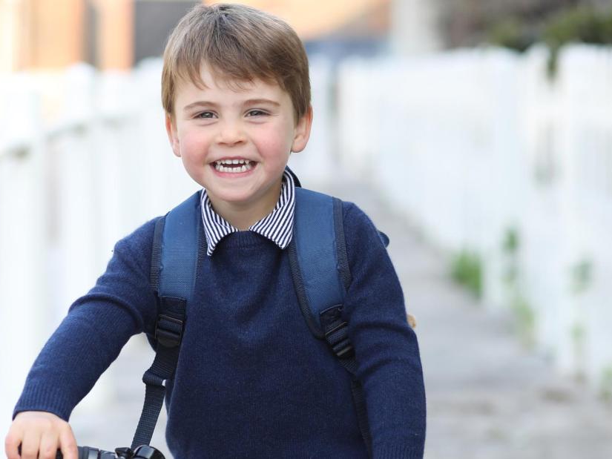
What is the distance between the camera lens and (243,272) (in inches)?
147

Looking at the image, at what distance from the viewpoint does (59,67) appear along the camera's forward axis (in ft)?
168

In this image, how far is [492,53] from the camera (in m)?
13.4

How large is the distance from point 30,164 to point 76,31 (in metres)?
45.6

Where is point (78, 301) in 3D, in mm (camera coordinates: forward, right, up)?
(3649, -385, -122)

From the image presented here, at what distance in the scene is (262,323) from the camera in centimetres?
367

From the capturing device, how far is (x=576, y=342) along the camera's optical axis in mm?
9804

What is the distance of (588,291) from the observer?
9.63 m

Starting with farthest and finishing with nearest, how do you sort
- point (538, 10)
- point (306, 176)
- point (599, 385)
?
1. point (538, 10)
2. point (306, 176)
3. point (599, 385)

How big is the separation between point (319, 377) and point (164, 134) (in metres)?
8.62

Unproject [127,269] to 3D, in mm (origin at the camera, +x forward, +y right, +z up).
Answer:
(3694, -306, -69)

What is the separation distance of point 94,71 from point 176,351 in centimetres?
677

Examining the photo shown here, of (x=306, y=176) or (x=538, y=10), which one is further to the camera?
(x=538, y=10)

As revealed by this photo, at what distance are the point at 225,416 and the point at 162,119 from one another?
8.42 meters

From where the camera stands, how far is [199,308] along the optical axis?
368 centimetres

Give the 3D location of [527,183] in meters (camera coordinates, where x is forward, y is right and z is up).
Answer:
(11.71, 1.20, 0.25)

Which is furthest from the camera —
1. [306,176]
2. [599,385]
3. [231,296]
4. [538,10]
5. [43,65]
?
[43,65]

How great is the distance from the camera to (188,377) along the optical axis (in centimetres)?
372

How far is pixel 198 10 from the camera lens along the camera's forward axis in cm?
391

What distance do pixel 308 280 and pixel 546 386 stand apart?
19.6 ft

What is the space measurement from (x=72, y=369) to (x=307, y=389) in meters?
0.48

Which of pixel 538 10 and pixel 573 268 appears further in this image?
pixel 538 10

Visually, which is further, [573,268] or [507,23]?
[507,23]
